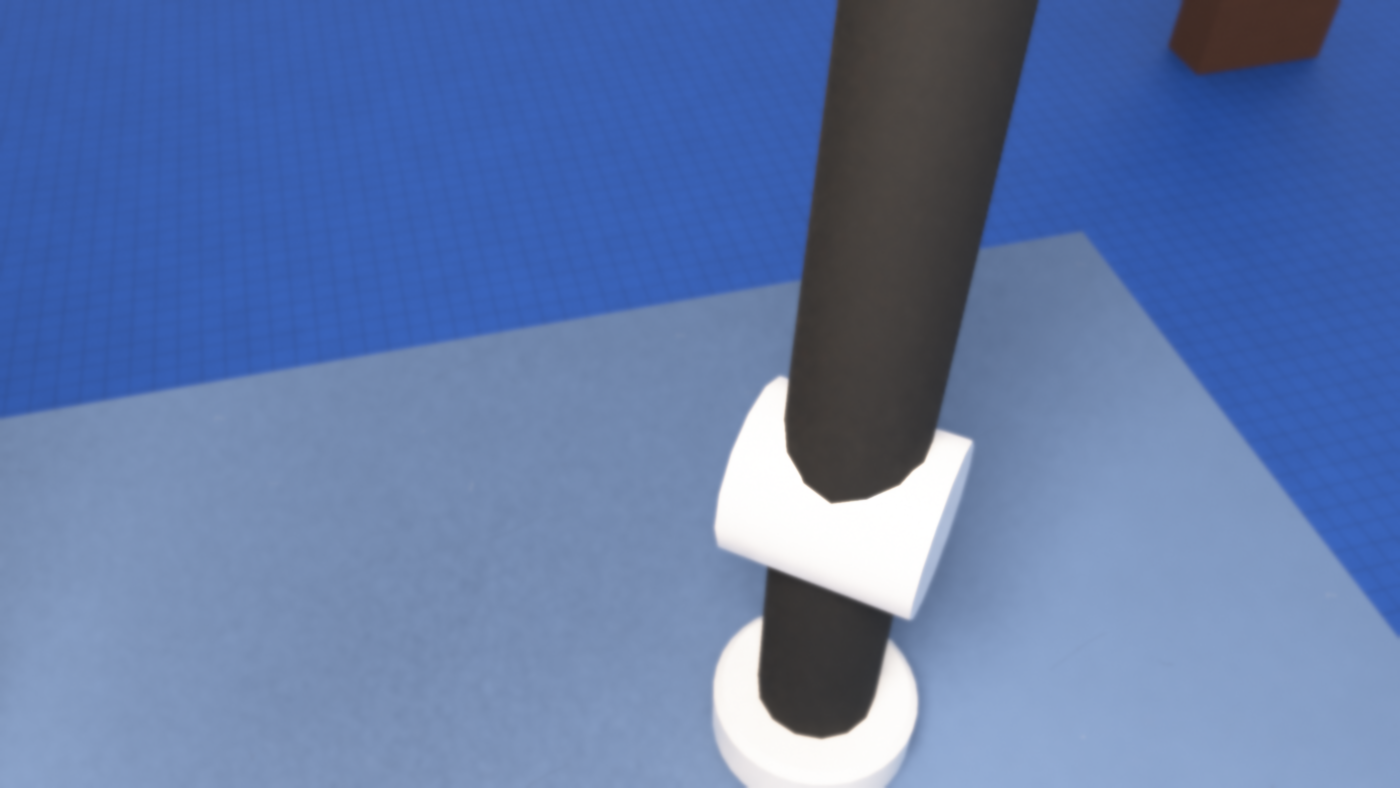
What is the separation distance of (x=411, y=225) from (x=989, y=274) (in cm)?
146.5

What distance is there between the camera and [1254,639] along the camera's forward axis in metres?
0.672

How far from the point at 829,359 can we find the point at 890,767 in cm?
25.1

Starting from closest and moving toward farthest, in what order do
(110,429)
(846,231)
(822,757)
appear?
(846,231)
(822,757)
(110,429)

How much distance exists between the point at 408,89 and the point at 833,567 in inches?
85.06

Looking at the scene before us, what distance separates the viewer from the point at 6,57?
2.500 metres

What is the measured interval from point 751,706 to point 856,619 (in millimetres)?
104

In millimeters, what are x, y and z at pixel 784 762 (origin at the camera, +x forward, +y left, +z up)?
(580, -39, -168)

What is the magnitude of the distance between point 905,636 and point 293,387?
1.323ft

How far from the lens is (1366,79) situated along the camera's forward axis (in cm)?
253.1

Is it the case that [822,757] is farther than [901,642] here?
No

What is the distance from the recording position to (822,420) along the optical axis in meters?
0.450

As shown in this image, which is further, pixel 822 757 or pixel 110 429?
pixel 110 429

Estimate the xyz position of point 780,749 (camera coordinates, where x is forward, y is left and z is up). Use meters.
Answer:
(0.584, -0.037, -0.164)

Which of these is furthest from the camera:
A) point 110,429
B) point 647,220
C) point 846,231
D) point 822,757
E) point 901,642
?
point 647,220

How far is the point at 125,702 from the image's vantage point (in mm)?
634

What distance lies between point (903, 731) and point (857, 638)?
0.088m

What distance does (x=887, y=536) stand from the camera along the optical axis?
465 millimetres

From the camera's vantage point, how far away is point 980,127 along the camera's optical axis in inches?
14.50

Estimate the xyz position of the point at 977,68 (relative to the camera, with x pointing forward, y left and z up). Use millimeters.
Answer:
(354, -78, 91)

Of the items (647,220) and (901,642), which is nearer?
(901,642)

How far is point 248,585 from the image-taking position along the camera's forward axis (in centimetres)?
68.5

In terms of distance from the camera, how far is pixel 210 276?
2052mm
